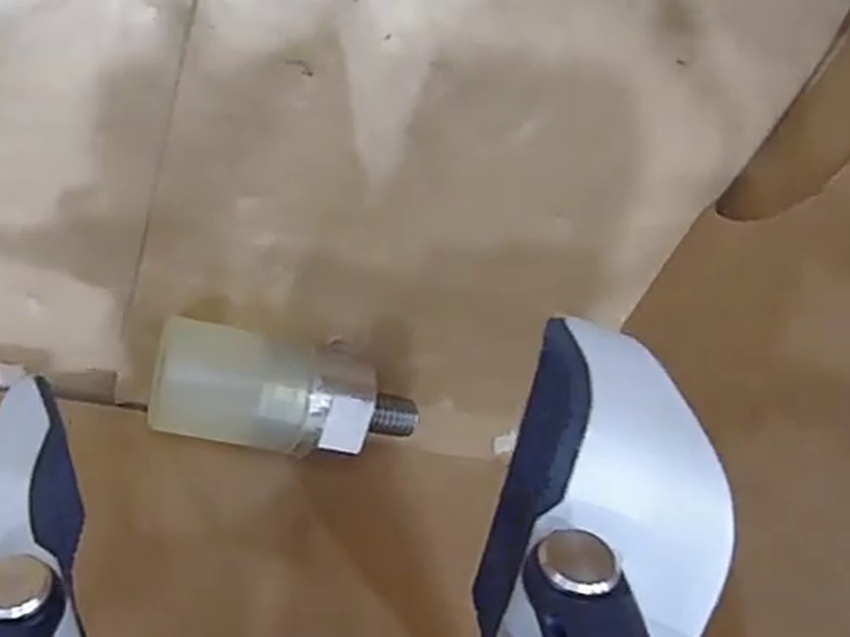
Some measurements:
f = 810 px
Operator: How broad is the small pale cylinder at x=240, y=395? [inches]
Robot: 1in wide.
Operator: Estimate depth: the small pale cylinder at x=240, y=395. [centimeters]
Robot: Around 17cm.
